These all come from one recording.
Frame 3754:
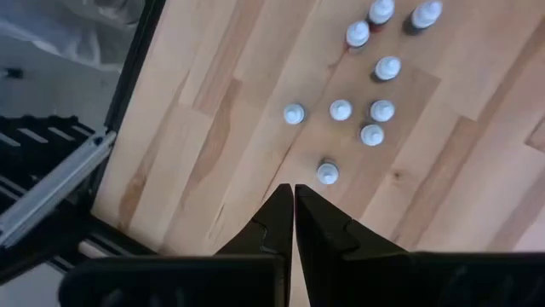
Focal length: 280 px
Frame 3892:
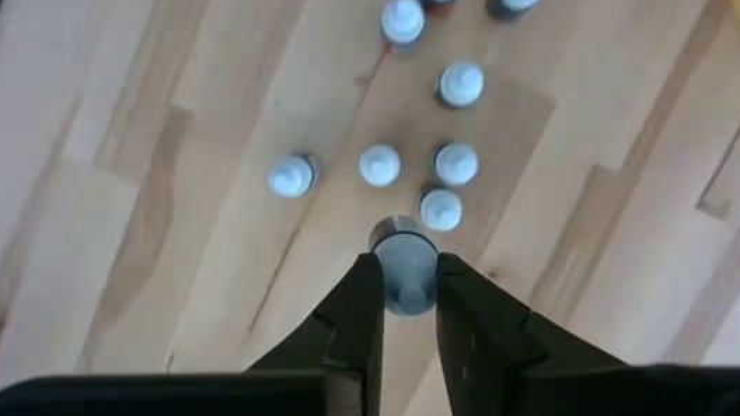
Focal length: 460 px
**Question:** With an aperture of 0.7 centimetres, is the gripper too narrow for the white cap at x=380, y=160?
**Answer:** Yes

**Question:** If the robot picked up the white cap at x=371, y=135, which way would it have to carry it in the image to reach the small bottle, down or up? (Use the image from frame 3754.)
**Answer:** Up

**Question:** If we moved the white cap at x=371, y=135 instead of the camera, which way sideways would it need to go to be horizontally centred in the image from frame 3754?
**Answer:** Left

